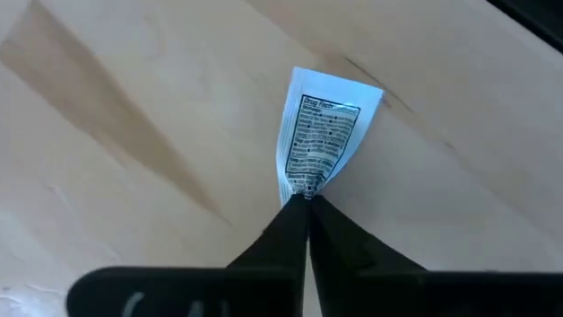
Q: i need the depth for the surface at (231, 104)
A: 9.7 cm
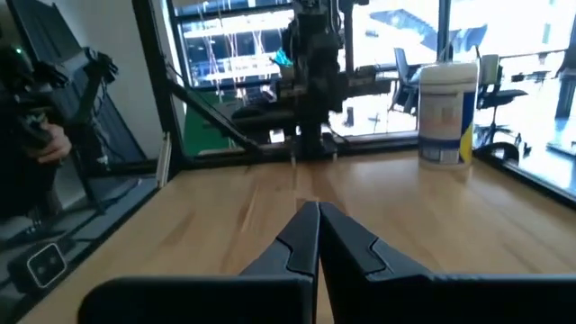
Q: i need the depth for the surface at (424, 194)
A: 51.9 cm
